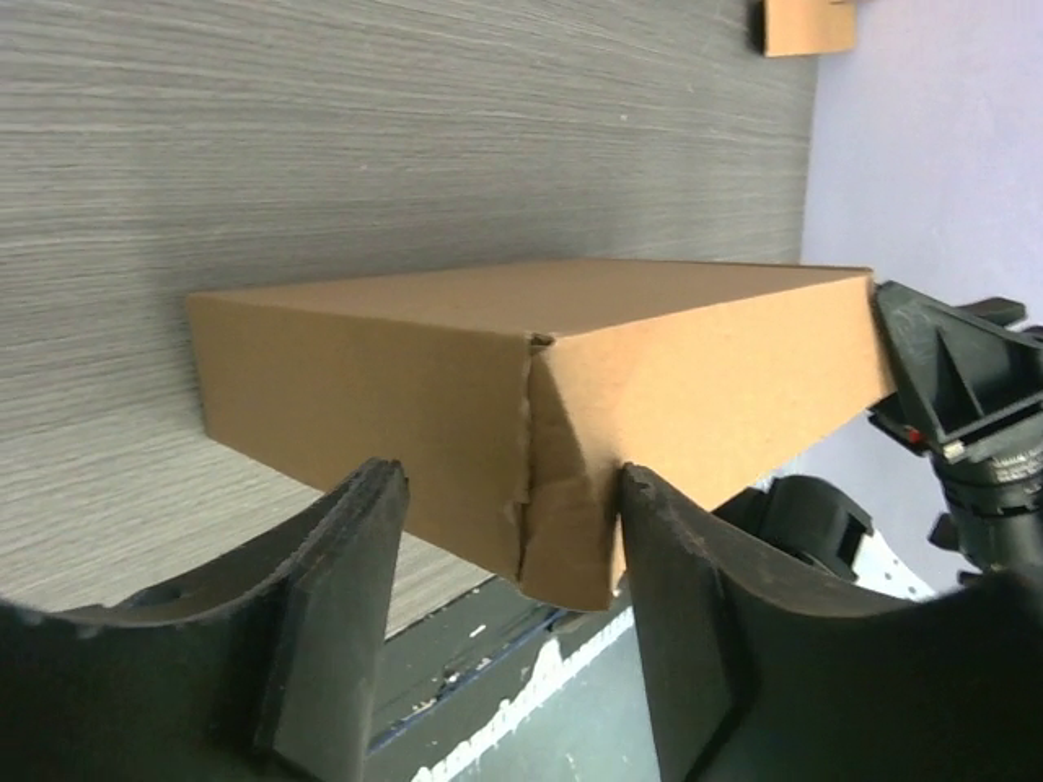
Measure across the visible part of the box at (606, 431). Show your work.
Physical span ≈ 24.2 cm
Edge pixels: (266, 463), (862, 408)
Span in pixels = √((862 − 266)² + (463 − 408)²) = 599 px
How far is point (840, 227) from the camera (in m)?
0.753
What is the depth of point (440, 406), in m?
0.152
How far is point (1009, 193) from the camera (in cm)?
64.5
